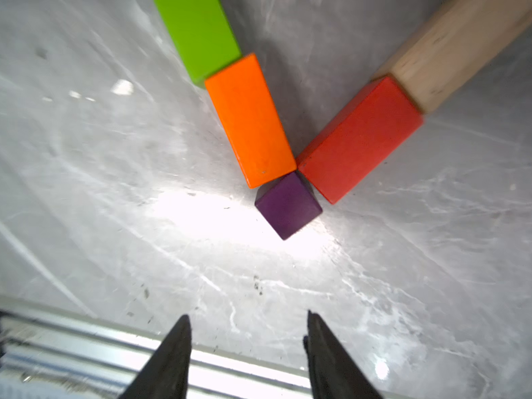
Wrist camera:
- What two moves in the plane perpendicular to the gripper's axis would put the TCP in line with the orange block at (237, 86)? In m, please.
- To center the orange block at (237, 86) on the tool axis, the gripper moves 0.002 m to the left and 0.084 m up.
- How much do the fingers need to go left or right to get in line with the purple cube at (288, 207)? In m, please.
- The lateral move that lines the hand up with the purple cube at (288, 207) is 0.027 m to the right.
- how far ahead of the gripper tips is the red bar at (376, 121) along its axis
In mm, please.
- Looking down the gripper's axis, the fingertips are behind the red bar at (376, 121) by 57 mm.
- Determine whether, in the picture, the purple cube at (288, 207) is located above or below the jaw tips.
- The purple cube at (288, 207) appears above the jaw tips in the picture.
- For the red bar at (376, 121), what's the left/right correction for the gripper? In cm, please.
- Taken left-right from the claw, the red bar at (376, 121) is located 6.8 cm to the right.
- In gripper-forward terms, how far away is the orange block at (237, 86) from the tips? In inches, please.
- In the pointing direction, the distance still to close between the jaws and the orange block at (237, 86) is 2.6 in.
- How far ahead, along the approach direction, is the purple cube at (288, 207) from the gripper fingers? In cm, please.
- Counting only the direction the gripper points, the purple cube at (288, 207) is ahead of the jaw tips by 5.2 cm.
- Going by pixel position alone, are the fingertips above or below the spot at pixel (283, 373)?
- In the picture, the fingertips are above the spot at pixel (283, 373).
